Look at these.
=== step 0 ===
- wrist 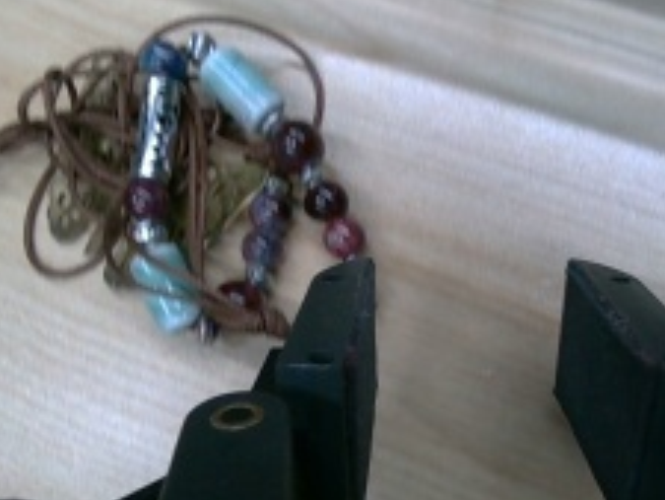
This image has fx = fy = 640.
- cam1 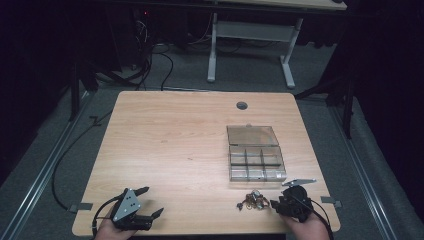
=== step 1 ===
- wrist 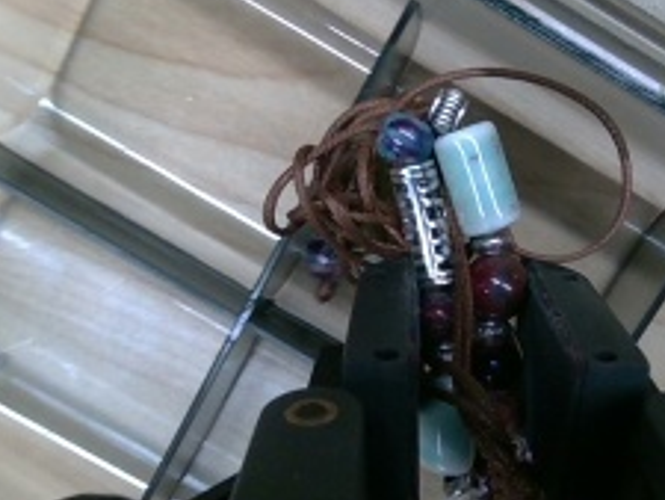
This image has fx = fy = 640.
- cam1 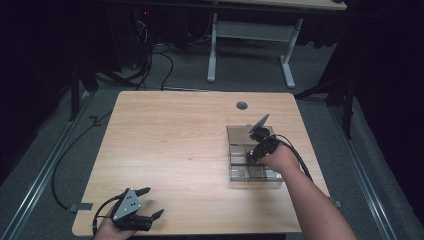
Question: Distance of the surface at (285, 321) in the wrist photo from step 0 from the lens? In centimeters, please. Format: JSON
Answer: {"estimate_cm": 12.1}

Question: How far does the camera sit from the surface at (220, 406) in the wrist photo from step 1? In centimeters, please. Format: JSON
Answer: {"estimate_cm": 14.2}

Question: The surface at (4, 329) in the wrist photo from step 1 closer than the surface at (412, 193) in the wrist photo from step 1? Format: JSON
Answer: {"estimate": false}

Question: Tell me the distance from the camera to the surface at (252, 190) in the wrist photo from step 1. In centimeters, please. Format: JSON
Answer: {"estimate_cm": 13.5}

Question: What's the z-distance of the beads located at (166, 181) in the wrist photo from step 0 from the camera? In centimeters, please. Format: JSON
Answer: {"estimate_cm": 12.5}

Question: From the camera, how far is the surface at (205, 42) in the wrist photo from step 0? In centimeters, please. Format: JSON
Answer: {"estimate_cm": 12.6}

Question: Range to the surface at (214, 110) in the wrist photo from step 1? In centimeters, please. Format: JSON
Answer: {"estimate_cm": 13.4}

